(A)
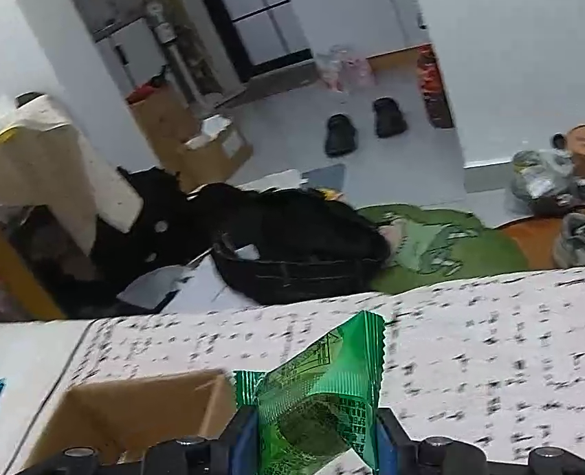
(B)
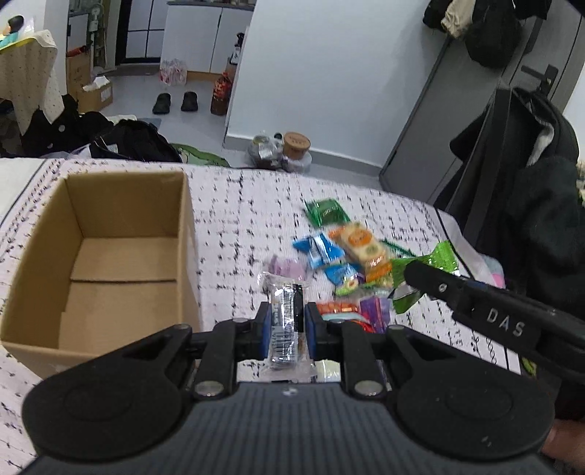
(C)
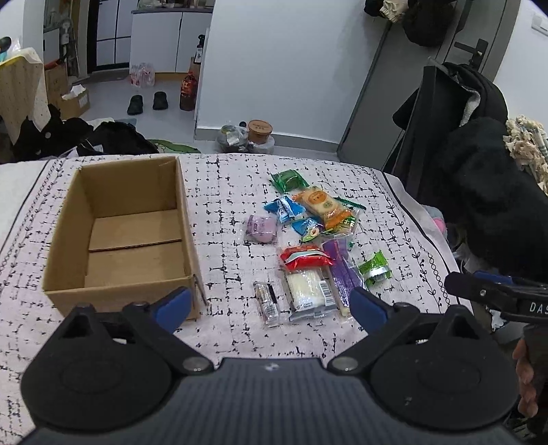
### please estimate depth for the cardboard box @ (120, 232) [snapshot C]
I'd estimate 33 centimeters.

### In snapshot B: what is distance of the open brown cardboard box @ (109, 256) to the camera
I'd say 28 centimeters.

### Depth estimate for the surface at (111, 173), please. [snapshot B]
Around 25 centimeters.

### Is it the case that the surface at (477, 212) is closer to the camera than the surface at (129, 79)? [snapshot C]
Yep

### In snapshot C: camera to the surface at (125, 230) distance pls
The depth is 34 centimeters.

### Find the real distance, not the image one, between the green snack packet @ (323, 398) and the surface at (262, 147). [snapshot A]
Roughly 215 centimeters in a straight line.

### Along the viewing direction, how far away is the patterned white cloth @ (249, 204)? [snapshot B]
40 centimeters or so.

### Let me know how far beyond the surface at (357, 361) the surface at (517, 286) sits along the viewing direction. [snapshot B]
Roughly 31 centimeters farther from the camera.

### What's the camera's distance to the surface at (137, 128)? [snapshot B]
I'd say 93 centimeters.

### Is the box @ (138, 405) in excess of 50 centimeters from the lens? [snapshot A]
Nope

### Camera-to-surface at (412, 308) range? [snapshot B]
32 centimeters from the camera.

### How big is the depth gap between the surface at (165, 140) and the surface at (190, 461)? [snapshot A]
The surface at (165, 140) is 191 centimeters farther back.

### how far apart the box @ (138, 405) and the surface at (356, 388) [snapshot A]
I'd say 27 centimeters.

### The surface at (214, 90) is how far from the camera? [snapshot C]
It's about 122 centimeters away.

